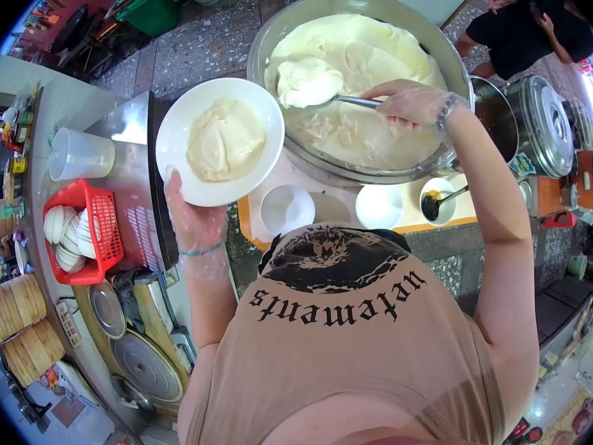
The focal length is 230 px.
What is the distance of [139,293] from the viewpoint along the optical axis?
0.630 metres

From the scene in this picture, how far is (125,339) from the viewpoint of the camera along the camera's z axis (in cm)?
63.7

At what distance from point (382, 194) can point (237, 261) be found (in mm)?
1063

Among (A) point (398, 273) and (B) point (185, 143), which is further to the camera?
(B) point (185, 143)

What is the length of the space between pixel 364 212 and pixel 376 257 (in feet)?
1.656

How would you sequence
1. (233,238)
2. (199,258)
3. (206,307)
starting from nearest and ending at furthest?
(199,258) → (206,307) → (233,238)

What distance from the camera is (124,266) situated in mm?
724

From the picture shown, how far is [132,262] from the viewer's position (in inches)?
28.39

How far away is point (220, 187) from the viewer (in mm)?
289

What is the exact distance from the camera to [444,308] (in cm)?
18.5

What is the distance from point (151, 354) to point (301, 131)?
91.6cm

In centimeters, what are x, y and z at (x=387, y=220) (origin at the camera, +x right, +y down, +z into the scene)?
(31.6, -0.9, 75.2)

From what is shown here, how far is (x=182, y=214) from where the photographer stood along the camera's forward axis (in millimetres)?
253

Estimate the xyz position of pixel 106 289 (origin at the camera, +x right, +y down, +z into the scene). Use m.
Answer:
(-0.721, 0.246, 0.609)

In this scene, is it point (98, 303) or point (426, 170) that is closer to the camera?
point (426, 170)

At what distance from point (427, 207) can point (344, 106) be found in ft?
1.780

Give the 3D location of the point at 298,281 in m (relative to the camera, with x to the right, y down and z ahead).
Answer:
(0.002, 0.067, 0.257)

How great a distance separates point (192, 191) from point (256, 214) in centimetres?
51.6

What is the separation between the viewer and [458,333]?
159 millimetres

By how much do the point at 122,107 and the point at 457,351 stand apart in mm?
1167

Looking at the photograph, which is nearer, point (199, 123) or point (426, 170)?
point (199, 123)

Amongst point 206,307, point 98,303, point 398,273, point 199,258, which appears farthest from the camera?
point 98,303

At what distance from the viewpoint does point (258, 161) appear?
0.289m
